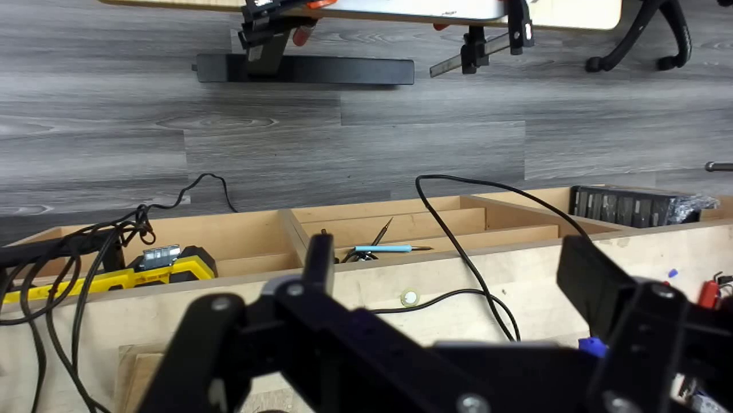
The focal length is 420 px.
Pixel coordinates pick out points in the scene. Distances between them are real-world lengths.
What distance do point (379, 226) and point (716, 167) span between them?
1797 millimetres

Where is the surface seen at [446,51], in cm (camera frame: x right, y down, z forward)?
(29.3, -58.9, 158.8)

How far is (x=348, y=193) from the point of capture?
153.0 centimetres

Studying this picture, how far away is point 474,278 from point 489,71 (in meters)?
1.297

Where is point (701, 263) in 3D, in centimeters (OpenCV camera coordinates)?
(55.3, 9.2, 69.8)

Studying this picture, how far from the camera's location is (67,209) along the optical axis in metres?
1.292

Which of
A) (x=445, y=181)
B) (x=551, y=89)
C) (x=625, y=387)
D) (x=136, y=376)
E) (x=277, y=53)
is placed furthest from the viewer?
(x=551, y=89)

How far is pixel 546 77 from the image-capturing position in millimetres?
1728

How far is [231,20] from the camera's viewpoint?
1360 mm

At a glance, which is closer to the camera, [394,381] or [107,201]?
[394,381]

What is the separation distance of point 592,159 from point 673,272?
1291mm

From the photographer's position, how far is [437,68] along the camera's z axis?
1.529 meters

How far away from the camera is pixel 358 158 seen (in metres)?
1.529

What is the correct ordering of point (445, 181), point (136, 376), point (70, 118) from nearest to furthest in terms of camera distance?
point (136, 376) → point (70, 118) → point (445, 181)

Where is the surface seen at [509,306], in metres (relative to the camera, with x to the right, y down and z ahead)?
(0.197, 0.139, 0.588)

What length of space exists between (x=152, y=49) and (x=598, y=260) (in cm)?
148.3

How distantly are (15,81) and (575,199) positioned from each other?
1.946 metres

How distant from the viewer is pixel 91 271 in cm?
45.9

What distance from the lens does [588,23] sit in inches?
31.67

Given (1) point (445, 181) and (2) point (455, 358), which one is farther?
(1) point (445, 181)

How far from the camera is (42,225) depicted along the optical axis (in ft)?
4.191

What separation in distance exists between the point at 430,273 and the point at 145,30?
124.8 cm

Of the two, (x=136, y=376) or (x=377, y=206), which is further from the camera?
(x=377, y=206)
